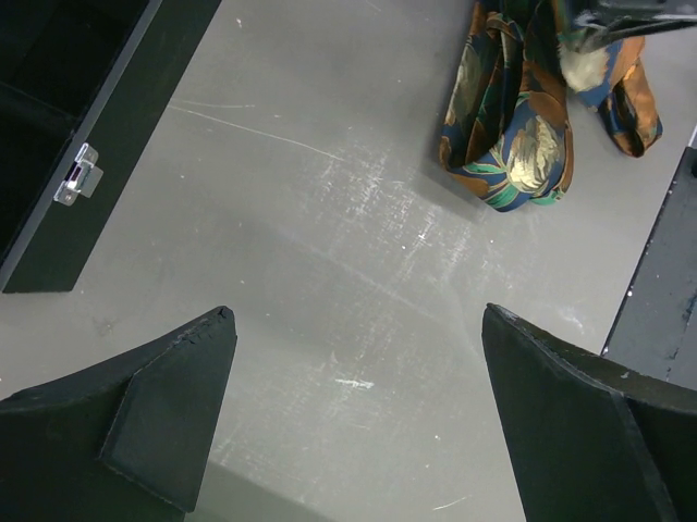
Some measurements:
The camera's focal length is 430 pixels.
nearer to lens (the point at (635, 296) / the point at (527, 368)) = point at (527, 368)
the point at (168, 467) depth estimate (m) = 0.099
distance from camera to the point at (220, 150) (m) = 0.290
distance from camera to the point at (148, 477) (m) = 0.090
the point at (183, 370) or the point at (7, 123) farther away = point at (7, 123)
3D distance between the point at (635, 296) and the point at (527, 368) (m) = 0.319
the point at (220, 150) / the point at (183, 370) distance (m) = 0.216
